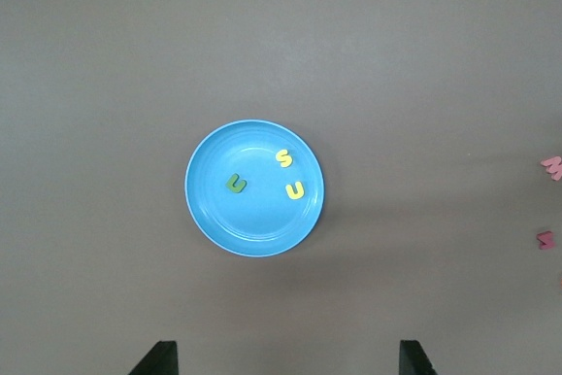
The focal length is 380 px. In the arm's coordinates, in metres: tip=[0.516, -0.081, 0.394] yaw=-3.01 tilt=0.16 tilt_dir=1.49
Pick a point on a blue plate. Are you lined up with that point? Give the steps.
Blue plate: at (218, 221)
Where the gripper would land: (315, 185)
Gap right in the picture ~ -0.144 m
Gap up in the picture ~ -0.054 m
Picture right, in the arm's axes = (cos(yaw), sin(yaw)) = (cos(-3.01), sin(-3.01)) = (-0.991, -0.131)
Picture up, in the arm's axes = (-sin(yaw), cos(yaw)) = (0.131, -0.991)
Move = gap right * picture right + gap up * picture up = -0.144 * (-0.991, -0.131) + (-0.054) * (0.131, -0.991) = (0.136, 0.072) m
New position = tip + move = (0.516, -0.081) + (0.136, 0.072) = (0.652, -0.009) m
Length of the move = sqrt(0.136**2 + 0.072**2) = 0.154 m
Lined up (within 0.02 m)? 0.154 >= 0.02, so no
